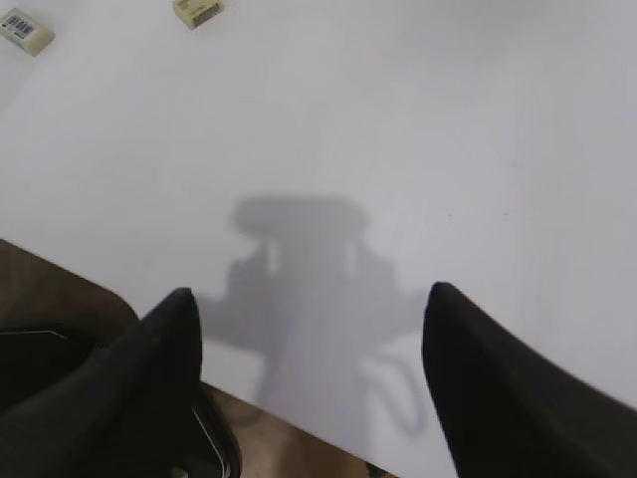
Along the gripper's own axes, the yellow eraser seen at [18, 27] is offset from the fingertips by 205 millimeters left, 54 millimeters up and 279 millimeters forward.
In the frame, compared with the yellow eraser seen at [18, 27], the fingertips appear lower.
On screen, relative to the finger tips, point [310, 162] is higher.
